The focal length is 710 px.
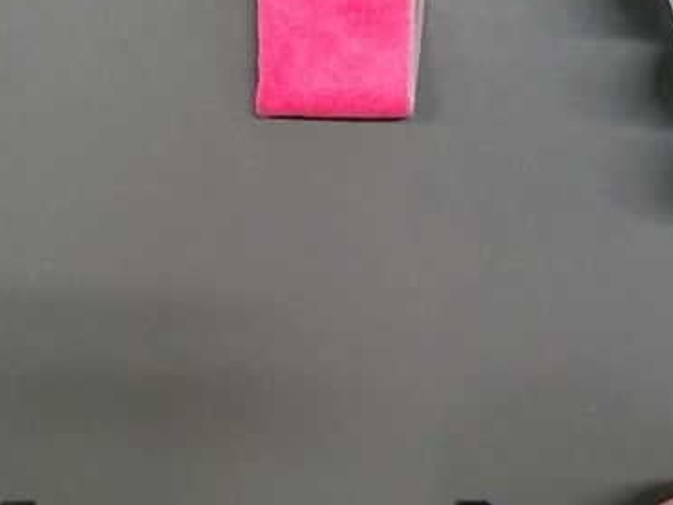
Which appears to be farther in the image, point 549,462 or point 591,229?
point 549,462

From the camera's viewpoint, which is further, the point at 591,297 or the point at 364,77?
the point at 591,297

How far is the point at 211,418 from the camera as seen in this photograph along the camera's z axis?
2.023 ft

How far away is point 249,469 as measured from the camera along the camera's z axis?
62.5cm

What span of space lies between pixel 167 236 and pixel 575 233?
0.330 metres

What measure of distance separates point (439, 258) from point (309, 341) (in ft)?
0.420

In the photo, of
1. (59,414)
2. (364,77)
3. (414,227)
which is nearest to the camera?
(364,77)

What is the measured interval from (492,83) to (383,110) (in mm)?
87

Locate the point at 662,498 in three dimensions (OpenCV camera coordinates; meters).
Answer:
(0.278, 0.211, 0.618)

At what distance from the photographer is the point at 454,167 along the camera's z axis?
569 mm

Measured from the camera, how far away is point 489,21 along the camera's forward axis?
0.546 meters

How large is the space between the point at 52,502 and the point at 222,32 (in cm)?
45.3

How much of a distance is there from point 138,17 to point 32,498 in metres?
0.446

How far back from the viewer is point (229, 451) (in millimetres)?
622

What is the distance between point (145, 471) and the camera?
2.064 ft

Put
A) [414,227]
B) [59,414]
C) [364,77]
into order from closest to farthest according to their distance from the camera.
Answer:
[364,77] < [414,227] < [59,414]

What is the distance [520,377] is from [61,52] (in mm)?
462

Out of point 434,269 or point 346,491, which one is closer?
point 434,269

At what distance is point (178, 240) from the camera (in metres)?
0.586

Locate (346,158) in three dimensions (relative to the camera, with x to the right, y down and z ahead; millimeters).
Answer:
(7, -75, 569)

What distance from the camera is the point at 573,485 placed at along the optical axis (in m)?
0.618

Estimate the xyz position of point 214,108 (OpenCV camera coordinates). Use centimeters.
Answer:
(-9.8, -11.5, 56.4)

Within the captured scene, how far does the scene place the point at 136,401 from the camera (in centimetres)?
61.6
